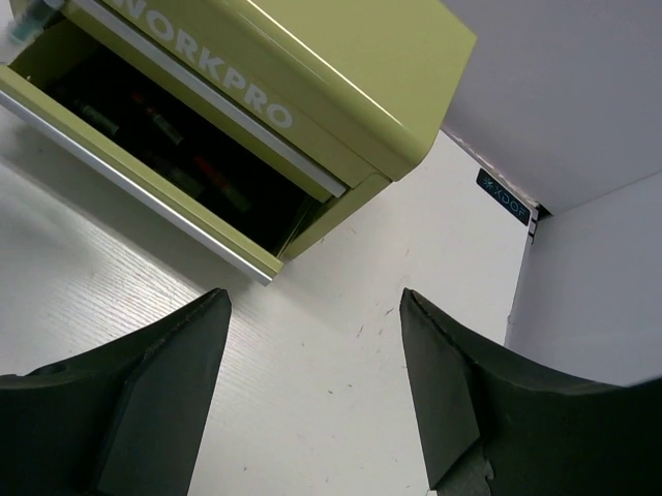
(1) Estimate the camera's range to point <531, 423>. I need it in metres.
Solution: That's 0.056 m.
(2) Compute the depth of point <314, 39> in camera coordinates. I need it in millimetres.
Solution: Around 225 mm.
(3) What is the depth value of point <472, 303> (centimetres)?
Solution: Point <472, 303> sits about 50.2 cm away.
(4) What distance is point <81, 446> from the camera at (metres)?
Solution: Depth: 0.063 m.
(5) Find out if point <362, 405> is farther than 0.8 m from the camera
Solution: No
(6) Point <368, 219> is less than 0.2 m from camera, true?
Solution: No
